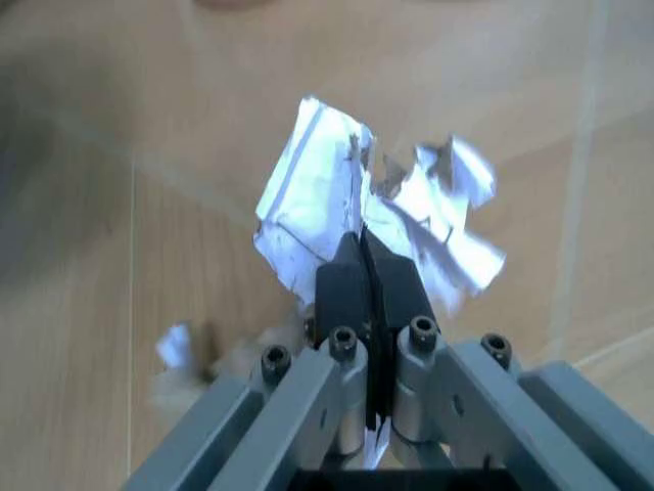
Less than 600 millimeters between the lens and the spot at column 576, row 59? Yes.
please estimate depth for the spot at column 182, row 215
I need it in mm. 312
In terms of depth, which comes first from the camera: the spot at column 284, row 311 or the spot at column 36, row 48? spot at column 284, row 311
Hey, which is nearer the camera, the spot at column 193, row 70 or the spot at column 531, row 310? spot at column 531, row 310
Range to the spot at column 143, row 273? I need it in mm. 291
